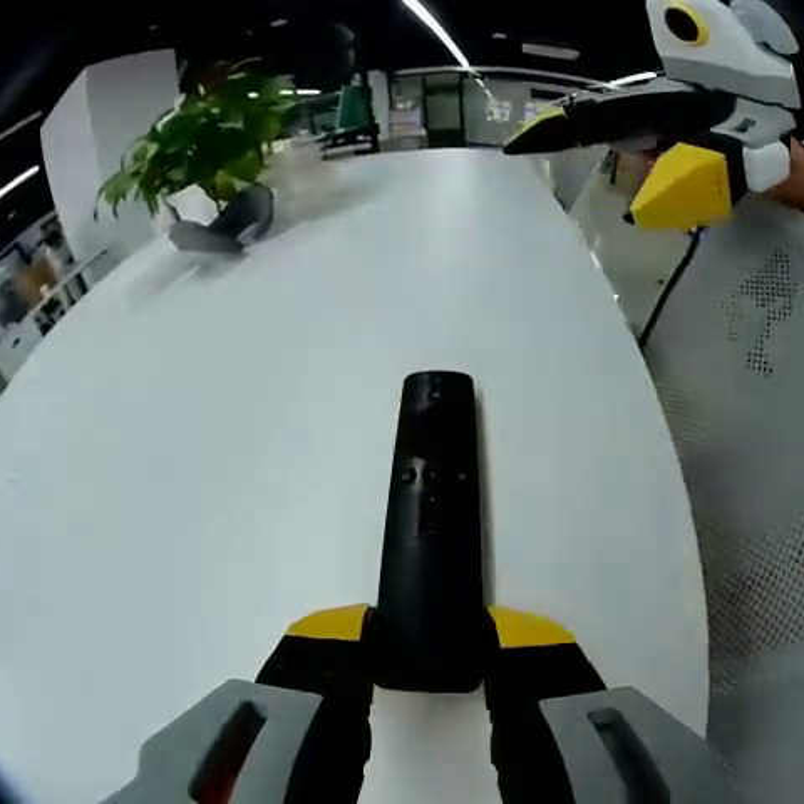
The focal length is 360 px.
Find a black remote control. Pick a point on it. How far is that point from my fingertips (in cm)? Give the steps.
Where the fingertips would meet: pixel (427, 566), depth ≈ 12.4 cm
Black remote control: pixel (427, 623), depth ≈ 10.0 cm
Ahead = object depth - fingertip depth = 10.0 - 12.4 = -2.4 cm
Right of the fingertips ≈ 0.1 cm
Down from the fingertips ≈ 1.1 cm
Total distance = √(ahead² + right² + down²) = √((-2.4)² + 0.1² + 1.1²) = 2.6 cm
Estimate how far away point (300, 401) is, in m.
0.208
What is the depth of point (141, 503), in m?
0.163
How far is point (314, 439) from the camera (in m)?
0.189
